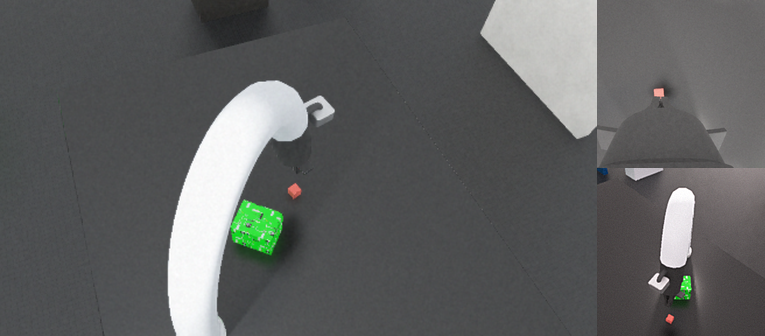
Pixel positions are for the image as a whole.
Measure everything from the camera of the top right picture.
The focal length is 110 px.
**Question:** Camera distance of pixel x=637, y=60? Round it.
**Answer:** It's about 25 centimeters away.

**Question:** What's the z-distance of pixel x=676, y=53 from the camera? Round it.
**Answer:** Maybe 26 centimeters.

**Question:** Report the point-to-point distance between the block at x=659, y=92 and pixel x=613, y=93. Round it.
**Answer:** Estimated: 12 centimeters.

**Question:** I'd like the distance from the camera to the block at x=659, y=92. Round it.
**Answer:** Its depth is about 24 centimeters.

